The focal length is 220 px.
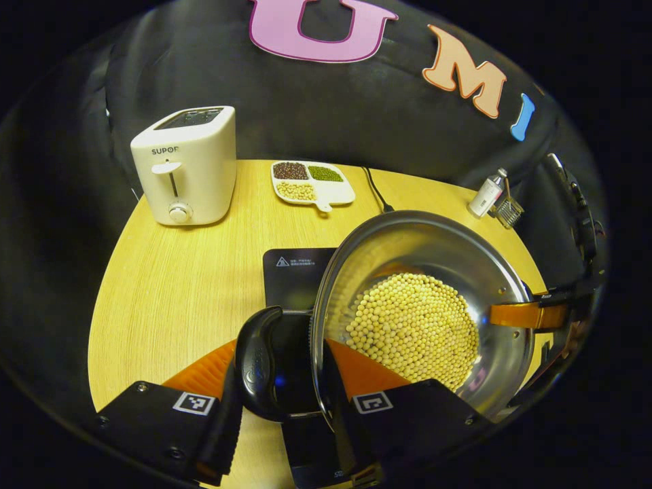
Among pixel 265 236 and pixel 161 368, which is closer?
pixel 161 368

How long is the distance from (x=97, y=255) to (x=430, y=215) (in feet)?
2.314

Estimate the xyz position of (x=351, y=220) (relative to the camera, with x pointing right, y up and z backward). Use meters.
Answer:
(0.044, 0.046, -0.366)

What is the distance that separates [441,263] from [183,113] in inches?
18.10

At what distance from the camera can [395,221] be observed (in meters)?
0.186

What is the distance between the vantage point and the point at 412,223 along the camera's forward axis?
19.7 cm

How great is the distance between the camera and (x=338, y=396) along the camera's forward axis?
0.242 ft

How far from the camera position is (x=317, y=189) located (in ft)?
1.237

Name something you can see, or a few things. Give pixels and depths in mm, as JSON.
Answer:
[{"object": "round wooden table", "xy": [168, 285], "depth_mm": 196}, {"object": "white toaster", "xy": [185, 166], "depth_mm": 182}, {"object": "steel pot", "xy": [392, 238], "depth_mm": 200}, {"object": "black induction cooktop", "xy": [291, 278], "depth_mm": 203}]

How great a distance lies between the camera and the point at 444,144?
481 mm

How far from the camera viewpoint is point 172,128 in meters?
0.163

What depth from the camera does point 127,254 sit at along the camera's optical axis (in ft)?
0.645

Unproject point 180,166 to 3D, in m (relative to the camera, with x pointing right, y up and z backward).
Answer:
(-0.148, 0.097, -0.176)

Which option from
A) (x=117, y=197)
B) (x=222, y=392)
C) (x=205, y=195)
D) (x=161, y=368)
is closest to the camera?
(x=222, y=392)

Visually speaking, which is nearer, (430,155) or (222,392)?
(222,392)

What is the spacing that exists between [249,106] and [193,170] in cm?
25.0

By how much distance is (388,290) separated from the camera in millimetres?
215
